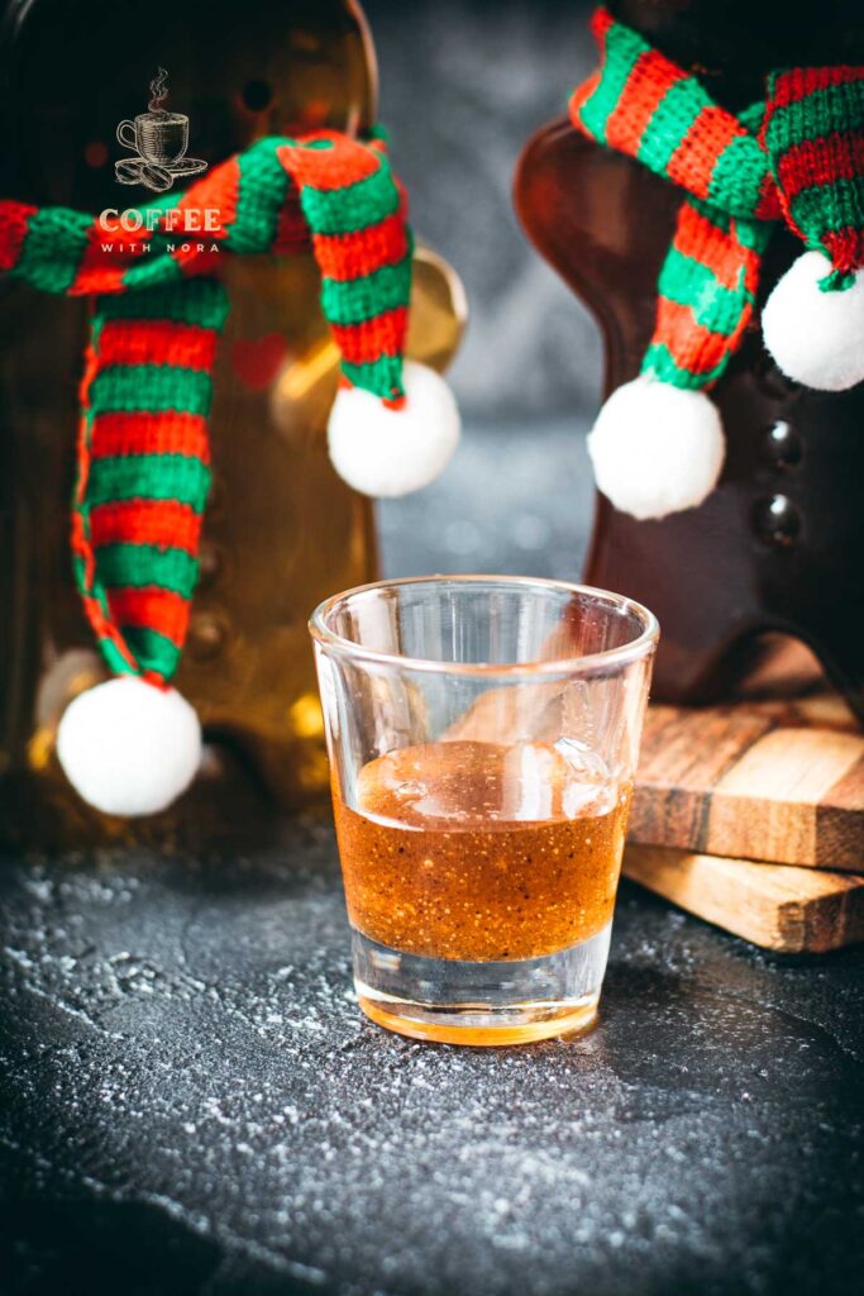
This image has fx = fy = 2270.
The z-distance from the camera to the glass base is 12.5 inches.
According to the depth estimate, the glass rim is 12.0 inches from the camera.
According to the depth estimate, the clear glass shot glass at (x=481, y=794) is 12.5 inches from the camera.
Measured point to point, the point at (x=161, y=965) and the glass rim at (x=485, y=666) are 3.0 inches apart.
